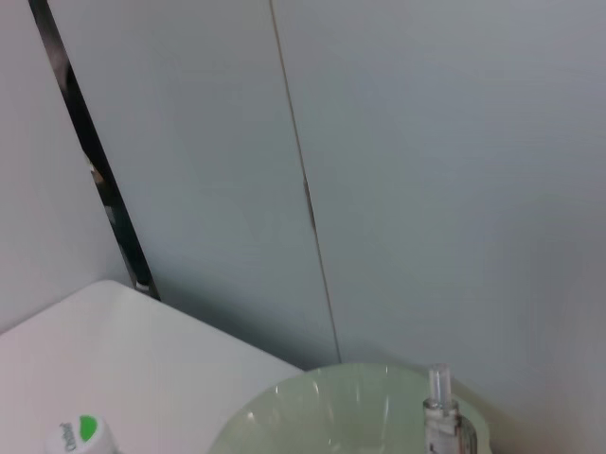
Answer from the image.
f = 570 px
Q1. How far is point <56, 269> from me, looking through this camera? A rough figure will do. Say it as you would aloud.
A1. Seventy-six centimetres

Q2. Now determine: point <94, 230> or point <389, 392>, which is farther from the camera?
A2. Point <94, 230>

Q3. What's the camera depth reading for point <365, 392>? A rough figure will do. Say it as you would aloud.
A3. Forty-eight centimetres

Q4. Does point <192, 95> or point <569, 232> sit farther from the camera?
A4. Point <192, 95>

